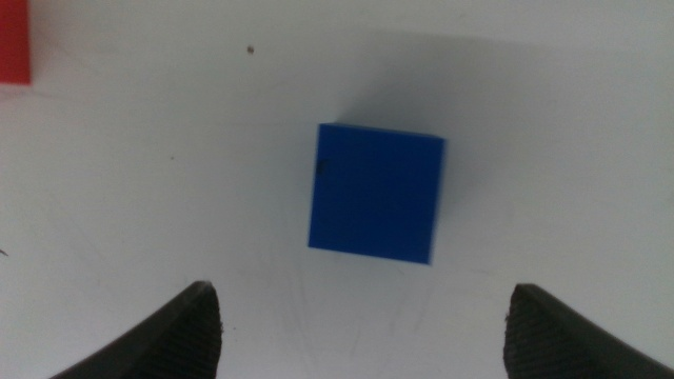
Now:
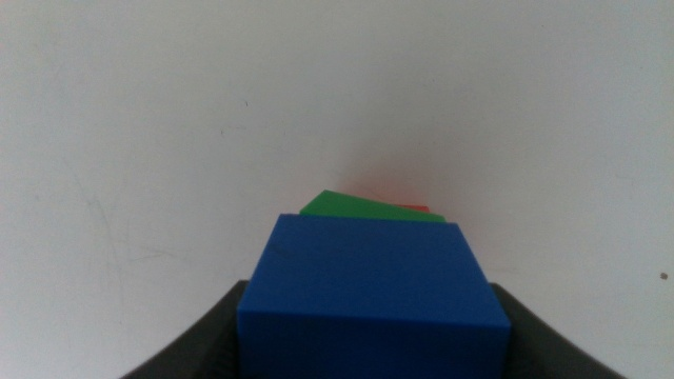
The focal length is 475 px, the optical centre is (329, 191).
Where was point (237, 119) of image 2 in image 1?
out of view
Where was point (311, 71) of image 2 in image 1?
out of view
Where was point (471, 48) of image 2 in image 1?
out of view
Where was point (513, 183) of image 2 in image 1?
out of view
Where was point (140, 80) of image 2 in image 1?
out of view
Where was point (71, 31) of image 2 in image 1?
out of view
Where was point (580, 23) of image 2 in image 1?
out of view
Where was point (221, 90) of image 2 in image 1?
out of view
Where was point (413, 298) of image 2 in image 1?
on the gripper
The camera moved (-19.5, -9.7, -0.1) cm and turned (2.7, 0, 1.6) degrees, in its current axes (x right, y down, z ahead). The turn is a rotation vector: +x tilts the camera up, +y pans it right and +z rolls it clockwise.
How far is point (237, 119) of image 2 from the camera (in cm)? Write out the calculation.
Same point in image 1: out of view, so can't triangulate
Depth ≈ 24.0 cm
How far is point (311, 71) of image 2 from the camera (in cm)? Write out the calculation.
Same point in image 1: out of view, so can't triangulate
Depth ≈ 23.5 cm
